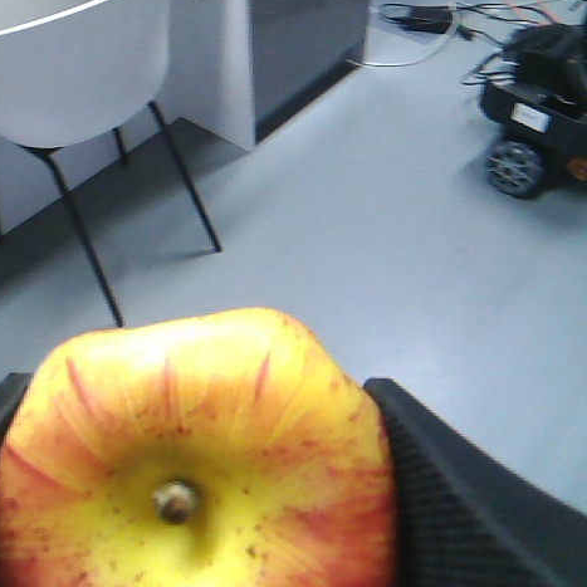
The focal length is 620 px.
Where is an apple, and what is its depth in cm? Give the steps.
Position in the image: (200, 451)
Endpoints: (1, 447), (387, 447)
Size in pixels = 387 − 1 = 386 px
Actual size ≈ 6.1 cm
Distance = focal length × actual size ÷ size in pixels = 620 × 6.1 ÷ 386 = 9.8 cm
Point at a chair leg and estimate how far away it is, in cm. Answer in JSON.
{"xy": [184, 171], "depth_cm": 156.2}
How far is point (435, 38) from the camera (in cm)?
231.9
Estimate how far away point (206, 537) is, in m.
0.095
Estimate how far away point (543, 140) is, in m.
1.608
